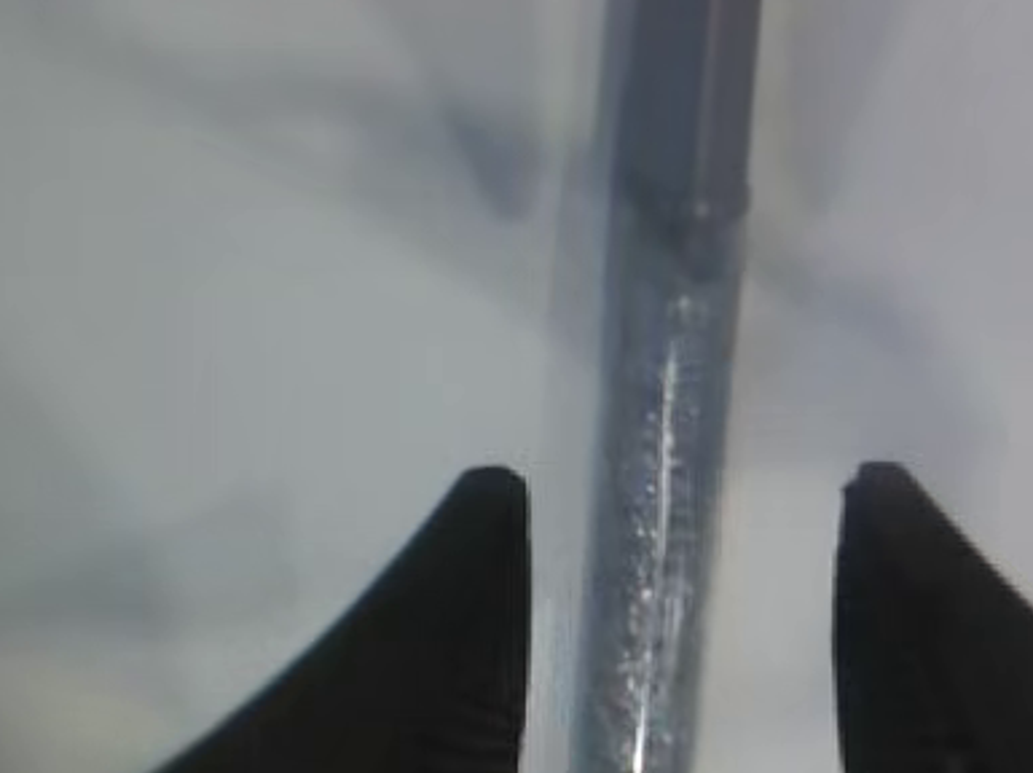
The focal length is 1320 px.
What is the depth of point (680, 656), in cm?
16.1
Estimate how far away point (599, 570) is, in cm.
15.8
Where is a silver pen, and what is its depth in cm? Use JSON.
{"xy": [672, 500], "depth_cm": 15.2}
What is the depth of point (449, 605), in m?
0.091
